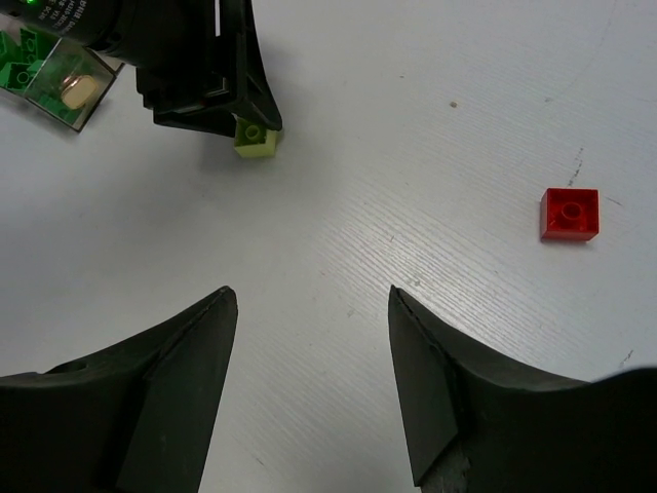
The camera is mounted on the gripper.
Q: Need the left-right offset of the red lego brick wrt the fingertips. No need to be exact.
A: Right 17 centimetres
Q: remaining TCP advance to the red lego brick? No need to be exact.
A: Around 12 centimetres
